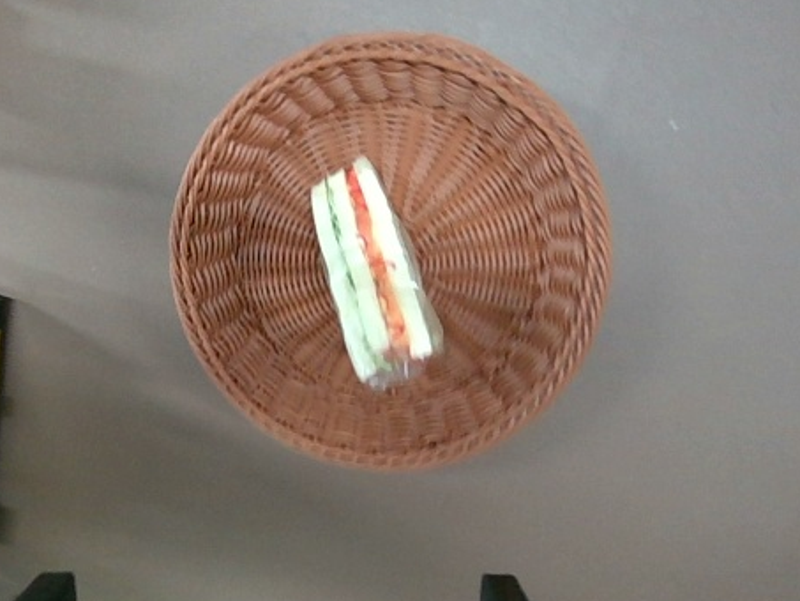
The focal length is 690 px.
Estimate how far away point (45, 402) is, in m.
0.59
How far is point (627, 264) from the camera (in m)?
0.49
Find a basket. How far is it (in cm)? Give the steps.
Pixel: (484, 168)
Edge pixels: (172, 251), (608, 251)
Apparent size = 608 - 172 = 436 px
Physical size ≈ 28.8 cm
Distance from the camera = focal length * physical size / apparent size = 690 * 28.8 / 436 = 45.6 cm
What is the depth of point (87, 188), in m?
0.52
